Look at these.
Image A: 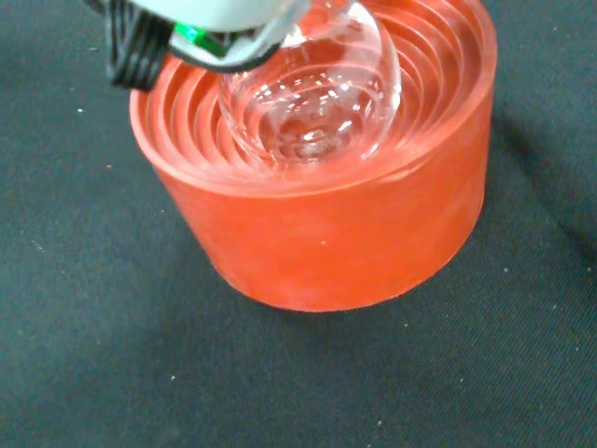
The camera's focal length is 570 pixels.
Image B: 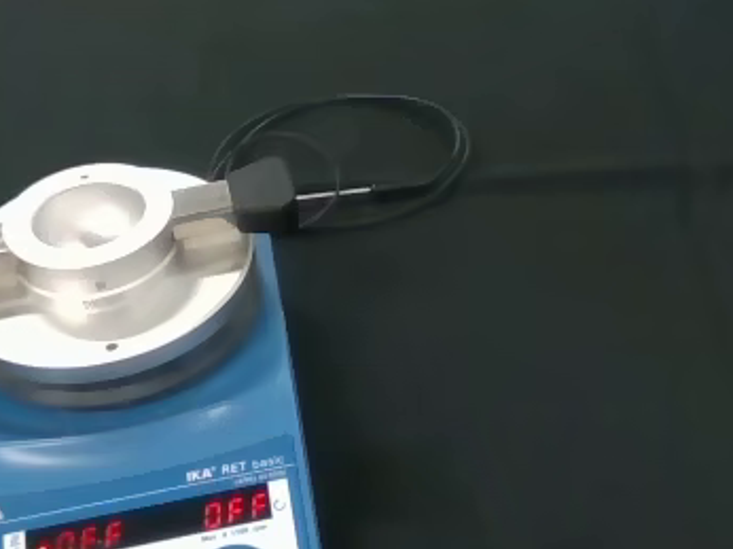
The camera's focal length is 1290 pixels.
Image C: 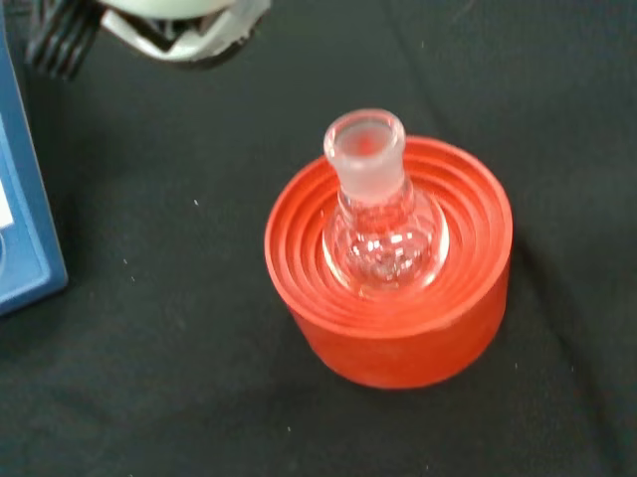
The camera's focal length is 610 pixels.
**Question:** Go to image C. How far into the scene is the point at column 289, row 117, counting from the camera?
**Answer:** Around 352 mm.

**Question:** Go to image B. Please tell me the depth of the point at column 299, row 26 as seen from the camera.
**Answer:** Around 952 mm.

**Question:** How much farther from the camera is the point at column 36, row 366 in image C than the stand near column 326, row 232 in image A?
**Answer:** 158 mm.

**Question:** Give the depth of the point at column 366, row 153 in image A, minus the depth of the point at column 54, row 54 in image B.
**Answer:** -793 mm.

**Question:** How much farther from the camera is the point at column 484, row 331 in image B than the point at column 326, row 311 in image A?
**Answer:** 544 mm.

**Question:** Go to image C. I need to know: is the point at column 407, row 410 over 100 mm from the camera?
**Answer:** Yes.

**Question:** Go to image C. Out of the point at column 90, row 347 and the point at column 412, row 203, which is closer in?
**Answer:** The point at column 412, row 203.

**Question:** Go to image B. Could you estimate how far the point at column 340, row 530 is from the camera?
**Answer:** Around 611 mm.

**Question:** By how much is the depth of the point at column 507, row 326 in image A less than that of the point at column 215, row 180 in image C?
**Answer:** 189 mm.

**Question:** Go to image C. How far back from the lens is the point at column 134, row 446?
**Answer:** Around 255 mm.

